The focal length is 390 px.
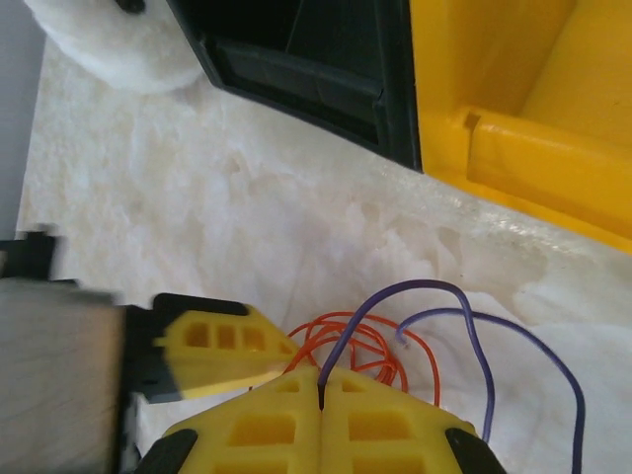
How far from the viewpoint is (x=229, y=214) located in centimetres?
22.9

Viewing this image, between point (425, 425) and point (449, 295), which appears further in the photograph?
point (449, 295)

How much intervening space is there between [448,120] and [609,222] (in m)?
0.04

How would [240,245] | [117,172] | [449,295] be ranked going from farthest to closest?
[117,172] > [240,245] > [449,295]

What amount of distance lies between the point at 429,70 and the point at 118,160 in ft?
0.97

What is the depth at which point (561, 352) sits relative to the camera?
0.13 metres

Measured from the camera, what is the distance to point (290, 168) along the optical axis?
199 millimetres

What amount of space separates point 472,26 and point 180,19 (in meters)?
0.13

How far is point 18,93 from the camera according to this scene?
20.16 inches

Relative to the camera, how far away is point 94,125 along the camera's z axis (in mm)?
345

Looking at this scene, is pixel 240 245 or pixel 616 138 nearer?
pixel 616 138

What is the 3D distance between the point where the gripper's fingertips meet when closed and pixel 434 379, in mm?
74

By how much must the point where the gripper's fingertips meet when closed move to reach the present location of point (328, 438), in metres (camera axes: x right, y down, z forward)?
(0.001, -0.004, -0.032)

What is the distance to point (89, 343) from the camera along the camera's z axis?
0.08 m

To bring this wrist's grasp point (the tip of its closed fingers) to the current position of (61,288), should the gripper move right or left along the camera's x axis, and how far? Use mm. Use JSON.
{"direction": "left", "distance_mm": 53}

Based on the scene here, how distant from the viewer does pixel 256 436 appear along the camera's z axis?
0.237ft

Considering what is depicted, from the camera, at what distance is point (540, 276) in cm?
12.9

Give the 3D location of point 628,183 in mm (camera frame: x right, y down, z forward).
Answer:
(66, -12, 81)

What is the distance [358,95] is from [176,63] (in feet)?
0.42

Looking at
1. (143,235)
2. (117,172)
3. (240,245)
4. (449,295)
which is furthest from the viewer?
(117,172)

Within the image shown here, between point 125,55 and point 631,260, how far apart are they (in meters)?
0.23

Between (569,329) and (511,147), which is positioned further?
(569,329)

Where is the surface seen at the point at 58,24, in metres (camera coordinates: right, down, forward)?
(-0.121, -0.102, 0.181)

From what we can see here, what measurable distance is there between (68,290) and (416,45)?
0.306 feet

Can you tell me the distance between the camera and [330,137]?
7.22 inches

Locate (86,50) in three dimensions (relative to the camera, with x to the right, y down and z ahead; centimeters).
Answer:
(-11.5, -9.6, 19.3)

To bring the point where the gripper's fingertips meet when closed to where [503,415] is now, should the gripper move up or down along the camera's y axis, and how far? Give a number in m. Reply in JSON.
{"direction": "down", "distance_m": 0.026}
